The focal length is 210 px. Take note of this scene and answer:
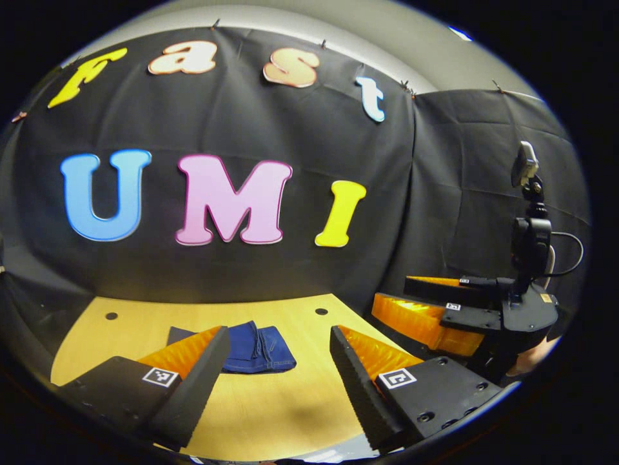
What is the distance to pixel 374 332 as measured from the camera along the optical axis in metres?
0.699

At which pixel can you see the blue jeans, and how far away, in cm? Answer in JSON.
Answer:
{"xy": [256, 347], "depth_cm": 51.9}

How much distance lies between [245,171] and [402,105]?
0.978 meters

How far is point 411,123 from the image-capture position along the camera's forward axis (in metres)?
0.912

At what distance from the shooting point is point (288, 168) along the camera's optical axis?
0.660 m

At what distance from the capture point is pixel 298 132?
2.093 ft

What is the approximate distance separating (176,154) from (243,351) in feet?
2.309

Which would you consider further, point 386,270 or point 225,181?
point 386,270

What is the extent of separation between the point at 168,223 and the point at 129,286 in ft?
1.147

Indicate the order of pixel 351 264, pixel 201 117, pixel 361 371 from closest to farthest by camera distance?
1. pixel 361 371
2. pixel 201 117
3. pixel 351 264

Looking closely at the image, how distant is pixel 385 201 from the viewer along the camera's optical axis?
936 millimetres

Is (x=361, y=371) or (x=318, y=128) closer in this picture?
(x=361, y=371)

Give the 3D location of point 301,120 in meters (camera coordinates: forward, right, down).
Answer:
(0.629, -0.015, -0.447)

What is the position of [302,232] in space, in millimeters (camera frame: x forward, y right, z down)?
(766, -27, -1)

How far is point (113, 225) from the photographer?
0.418 meters

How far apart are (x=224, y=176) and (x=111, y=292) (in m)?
0.683

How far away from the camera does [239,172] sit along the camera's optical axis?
0.587 metres

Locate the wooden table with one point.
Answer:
[283, 407]

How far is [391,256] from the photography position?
1075 millimetres
